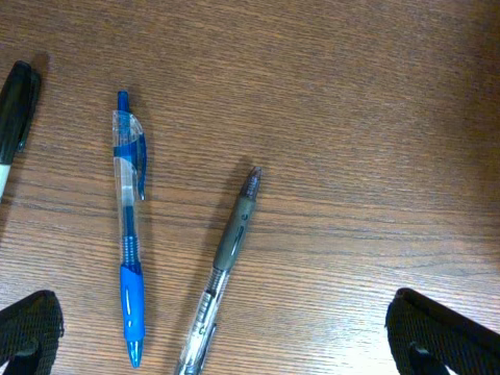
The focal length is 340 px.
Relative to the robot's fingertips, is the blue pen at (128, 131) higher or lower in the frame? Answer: The blue pen at (128, 131) is higher in the frame.
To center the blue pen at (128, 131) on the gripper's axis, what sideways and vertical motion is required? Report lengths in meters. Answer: Move 0.050 m left and 0.023 m up.
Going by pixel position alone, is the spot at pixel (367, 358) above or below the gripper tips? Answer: In the camera image, the spot at pixel (367, 358) is below the gripper tips.
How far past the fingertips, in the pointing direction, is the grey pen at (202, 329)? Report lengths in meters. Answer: Approx. 0.057 m.
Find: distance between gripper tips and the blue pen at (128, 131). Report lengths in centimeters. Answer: The blue pen at (128, 131) is 10.8 cm away.
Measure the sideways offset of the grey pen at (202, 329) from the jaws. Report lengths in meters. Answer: Maybe 0.014 m left.
